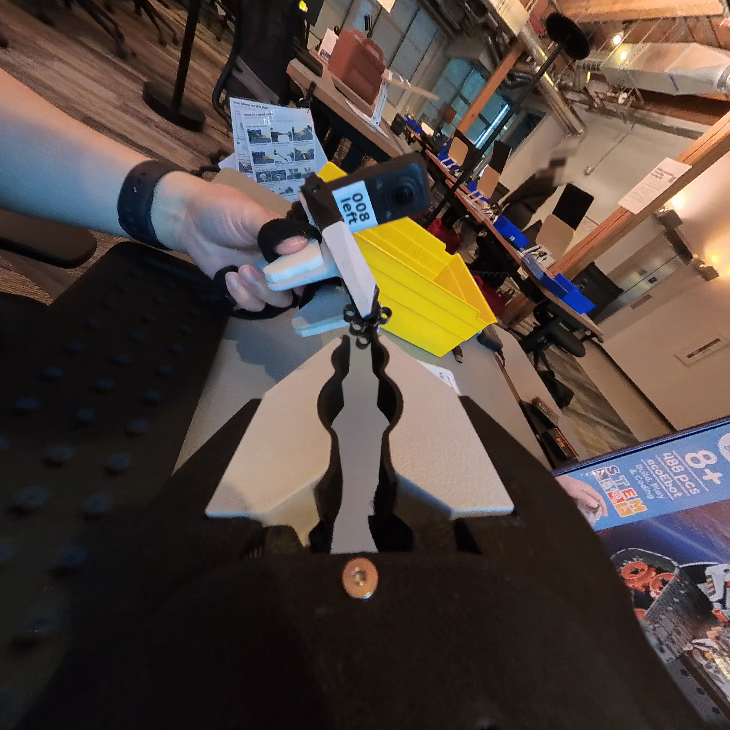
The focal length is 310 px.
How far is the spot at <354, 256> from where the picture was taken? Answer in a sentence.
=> Along the camera's viewing axis, the spot at <354, 256> is 6.6 in out.
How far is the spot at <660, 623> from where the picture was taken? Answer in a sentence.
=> Along the camera's viewing axis, the spot at <660, 623> is 10.2 in out.
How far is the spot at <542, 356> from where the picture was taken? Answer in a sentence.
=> Along the camera's viewing axis, the spot at <542, 356> is 119.5 in out.
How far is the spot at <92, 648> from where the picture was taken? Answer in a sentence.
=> Along the camera's viewing axis, the spot at <92, 648> is 1.8 in out.
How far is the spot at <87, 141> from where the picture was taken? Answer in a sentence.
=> Along the camera's viewing axis, the spot at <87, 141> is 9.1 in out.
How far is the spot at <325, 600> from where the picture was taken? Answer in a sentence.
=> Along the camera's viewing axis, the spot at <325, 600> is 1.9 in out.
